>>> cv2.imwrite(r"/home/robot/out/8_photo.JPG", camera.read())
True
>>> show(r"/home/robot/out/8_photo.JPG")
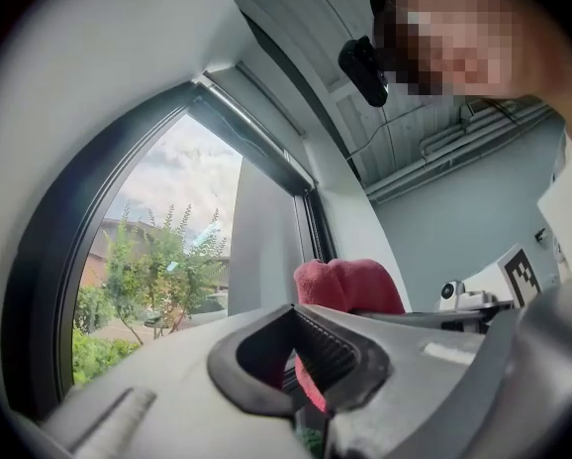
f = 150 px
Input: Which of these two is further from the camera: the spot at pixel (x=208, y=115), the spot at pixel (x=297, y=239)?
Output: The spot at pixel (x=297, y=239)
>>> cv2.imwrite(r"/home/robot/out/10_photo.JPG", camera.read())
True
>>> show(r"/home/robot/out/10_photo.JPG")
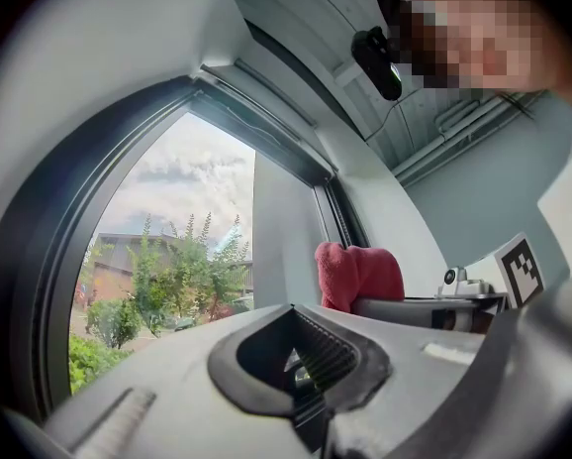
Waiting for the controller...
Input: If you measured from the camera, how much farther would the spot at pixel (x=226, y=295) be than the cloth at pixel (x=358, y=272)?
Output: Around 1.958 m
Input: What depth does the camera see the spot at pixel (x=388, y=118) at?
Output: Around 1.250 m
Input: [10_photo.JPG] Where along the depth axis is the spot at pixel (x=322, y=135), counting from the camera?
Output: Around 0.949 m
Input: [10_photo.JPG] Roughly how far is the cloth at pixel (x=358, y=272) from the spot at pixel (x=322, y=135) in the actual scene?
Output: Around 1.107 m
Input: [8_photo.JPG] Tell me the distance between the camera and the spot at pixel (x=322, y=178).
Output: Around 0.848 m
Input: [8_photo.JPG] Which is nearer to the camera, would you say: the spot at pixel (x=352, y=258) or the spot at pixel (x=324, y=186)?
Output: The spot at pixel (x=352, y=258)
